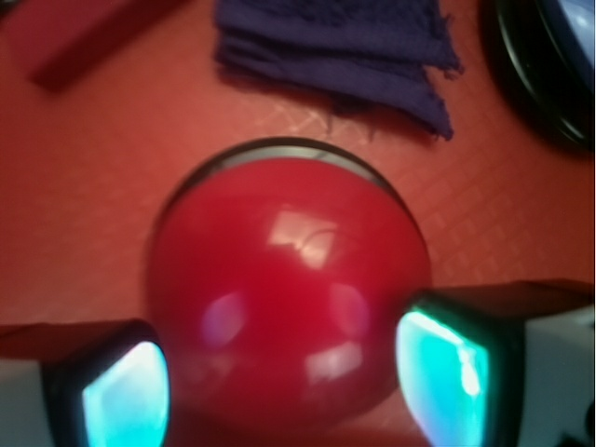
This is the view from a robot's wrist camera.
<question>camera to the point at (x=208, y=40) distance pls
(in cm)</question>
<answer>9.7 centimeters</answer>
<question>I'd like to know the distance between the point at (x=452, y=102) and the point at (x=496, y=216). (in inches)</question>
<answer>1.6 inches</answer>
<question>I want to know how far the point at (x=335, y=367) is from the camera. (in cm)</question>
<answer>6.9 centimeters</answer>
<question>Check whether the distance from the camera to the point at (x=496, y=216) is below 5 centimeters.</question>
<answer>no</answer>
